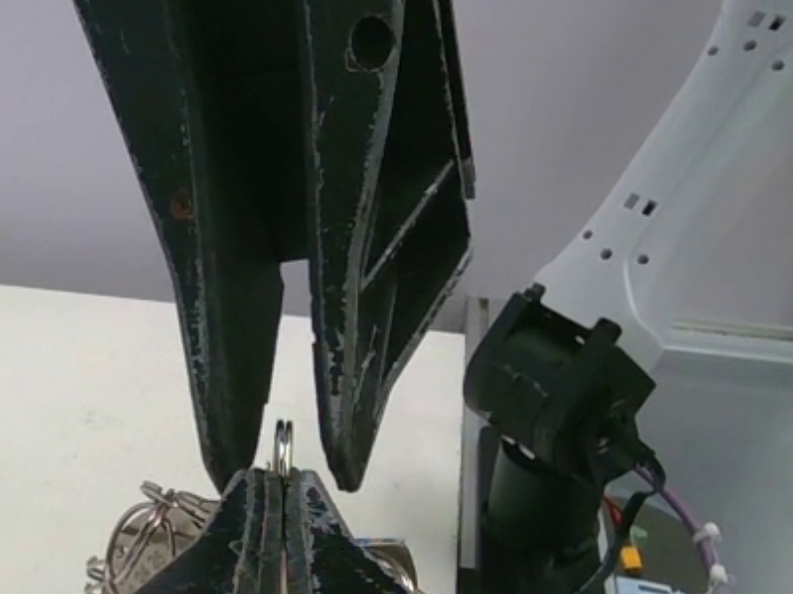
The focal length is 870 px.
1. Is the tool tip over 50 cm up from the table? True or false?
false
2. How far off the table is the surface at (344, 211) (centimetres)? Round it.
30 cm
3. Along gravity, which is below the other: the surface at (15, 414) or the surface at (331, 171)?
the surface at (15, 414)
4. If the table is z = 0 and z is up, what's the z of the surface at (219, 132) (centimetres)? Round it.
31 cm
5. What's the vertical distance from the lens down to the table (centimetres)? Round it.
36 cm
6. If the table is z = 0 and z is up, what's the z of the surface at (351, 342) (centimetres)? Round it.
27 cm
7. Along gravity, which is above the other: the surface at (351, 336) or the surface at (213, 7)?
the surface at (213, 7)
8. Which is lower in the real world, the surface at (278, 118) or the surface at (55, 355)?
the surface at (55, 355)
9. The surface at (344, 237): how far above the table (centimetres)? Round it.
29 cm
